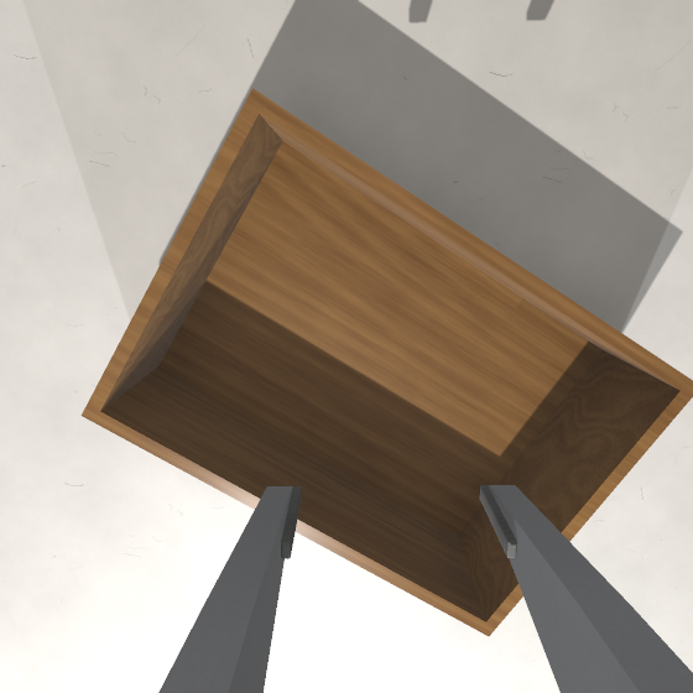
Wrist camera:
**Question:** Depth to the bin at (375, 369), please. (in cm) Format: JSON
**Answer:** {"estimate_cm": 32}

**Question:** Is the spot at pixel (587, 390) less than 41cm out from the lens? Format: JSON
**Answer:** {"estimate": true}

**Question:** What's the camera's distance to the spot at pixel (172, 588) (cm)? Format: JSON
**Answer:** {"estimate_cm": 37}

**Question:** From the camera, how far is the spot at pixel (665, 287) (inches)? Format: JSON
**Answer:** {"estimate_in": 12}

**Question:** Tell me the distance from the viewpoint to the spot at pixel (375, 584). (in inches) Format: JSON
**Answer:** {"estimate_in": 14}

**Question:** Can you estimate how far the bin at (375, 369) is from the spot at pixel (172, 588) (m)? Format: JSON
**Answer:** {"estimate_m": 0.23}

